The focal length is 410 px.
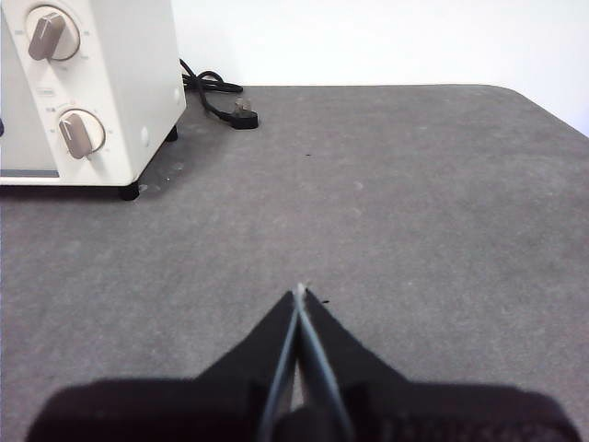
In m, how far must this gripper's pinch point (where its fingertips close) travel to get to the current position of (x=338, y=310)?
0.160

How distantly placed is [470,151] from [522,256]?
20.8 cm

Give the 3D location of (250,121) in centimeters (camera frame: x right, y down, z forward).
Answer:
(-7.0, -13.4, 56.3)

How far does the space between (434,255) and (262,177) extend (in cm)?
20.1

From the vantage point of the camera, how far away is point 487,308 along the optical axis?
0.291 meters

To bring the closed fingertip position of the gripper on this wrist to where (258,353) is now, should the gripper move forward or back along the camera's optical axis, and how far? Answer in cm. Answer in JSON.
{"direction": "back", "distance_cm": 4.6}

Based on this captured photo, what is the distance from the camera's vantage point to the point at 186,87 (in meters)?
0.687

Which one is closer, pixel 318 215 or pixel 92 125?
pixel 92 125

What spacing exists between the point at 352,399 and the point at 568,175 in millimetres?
491

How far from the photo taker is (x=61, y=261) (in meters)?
0.325

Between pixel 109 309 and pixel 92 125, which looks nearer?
pixel 109 309

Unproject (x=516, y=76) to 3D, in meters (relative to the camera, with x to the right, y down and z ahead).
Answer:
(0.379, -0.252, 0.737)

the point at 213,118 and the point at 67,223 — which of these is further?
the point at 213,118

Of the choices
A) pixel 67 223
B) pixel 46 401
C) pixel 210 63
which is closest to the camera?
pixel 46 401

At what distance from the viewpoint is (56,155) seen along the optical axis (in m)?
0.350

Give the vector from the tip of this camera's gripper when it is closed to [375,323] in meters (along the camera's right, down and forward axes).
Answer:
(0.049, 0.044, 0.145)

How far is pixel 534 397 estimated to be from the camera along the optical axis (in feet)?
0.187

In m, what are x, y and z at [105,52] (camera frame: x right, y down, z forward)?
(-0.148, -0.126, 0.314)

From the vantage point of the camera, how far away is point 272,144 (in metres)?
0.523

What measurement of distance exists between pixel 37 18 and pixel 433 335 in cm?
34.9

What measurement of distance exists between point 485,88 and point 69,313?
0.723 metres

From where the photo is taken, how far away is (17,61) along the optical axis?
1.013 ft

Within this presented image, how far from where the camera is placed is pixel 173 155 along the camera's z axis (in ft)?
1.600

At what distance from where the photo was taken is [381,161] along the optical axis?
0.485 meters

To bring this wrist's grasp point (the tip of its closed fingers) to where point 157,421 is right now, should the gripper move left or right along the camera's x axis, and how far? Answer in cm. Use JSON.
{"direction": "left", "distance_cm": 1.8}

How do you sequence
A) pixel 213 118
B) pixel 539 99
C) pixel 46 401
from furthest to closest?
1. pixel 539 99
2. pixel 213 118
3. pixel 46 401

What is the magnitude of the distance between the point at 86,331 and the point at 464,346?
0.241 metres
